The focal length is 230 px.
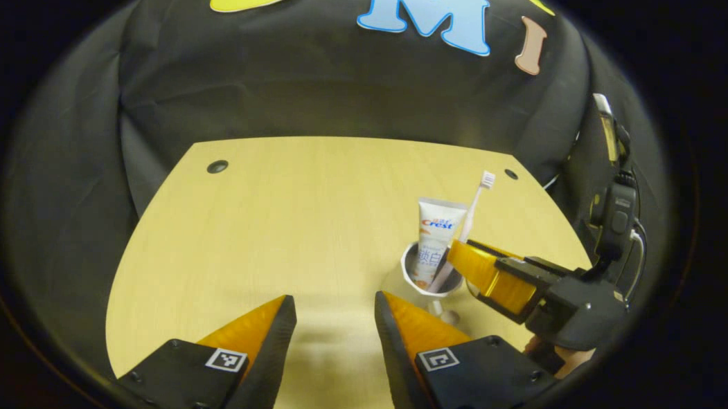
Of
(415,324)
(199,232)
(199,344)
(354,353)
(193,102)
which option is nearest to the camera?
(199,344)

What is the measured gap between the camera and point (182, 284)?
23.1 cm

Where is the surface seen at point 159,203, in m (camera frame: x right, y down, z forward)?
(-0.453, -0.004, 0.333)

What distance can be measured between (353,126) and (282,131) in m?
0.218

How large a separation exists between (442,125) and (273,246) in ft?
2.105

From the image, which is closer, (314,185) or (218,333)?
(218,333)

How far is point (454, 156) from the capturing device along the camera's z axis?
667 millimetres

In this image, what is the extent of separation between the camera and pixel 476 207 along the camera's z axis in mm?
487

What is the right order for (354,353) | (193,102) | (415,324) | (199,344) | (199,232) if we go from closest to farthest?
(199,344), (415,324), (354,353), (199,232), (193,102)

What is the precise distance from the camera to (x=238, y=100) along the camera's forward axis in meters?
0.491

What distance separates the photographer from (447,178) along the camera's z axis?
0.557 m

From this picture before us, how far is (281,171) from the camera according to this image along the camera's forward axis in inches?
18.68

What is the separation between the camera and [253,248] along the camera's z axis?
12.31 inches

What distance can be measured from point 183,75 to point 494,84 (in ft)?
3.214

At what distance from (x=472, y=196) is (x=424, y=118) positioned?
31.7 cm

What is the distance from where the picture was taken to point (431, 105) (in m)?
0.597

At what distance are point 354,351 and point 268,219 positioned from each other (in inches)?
11.11

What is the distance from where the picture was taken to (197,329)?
0.188 m

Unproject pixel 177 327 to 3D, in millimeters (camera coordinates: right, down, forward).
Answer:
(-256, 204, 176)

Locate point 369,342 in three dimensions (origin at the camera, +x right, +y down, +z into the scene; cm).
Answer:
(1.4, 20.5, 23.7)

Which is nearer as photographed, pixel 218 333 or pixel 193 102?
pixel 218 333

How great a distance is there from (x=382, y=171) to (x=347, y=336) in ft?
1.353

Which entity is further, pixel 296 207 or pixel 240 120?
pixel 240 120
